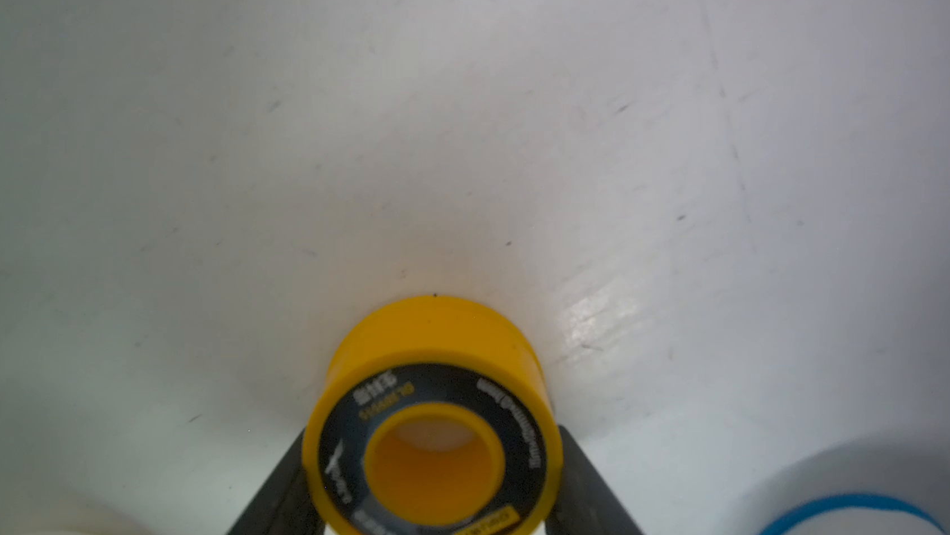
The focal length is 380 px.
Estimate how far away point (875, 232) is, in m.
0.077
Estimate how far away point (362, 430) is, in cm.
7.4
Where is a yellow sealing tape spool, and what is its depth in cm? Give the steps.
Location: (384, 465)
Edge pixels: (304, 466), (550, 405)
Span in pixels = sqrt((550 - 304)^2 + (466 - 405)^2) = 253 px
Real span ≈ 5.1 cm
Depth = focal length * real span / span in pixels = 380 * 5.1 / 253 = 7.7 cm
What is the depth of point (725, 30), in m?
0.069
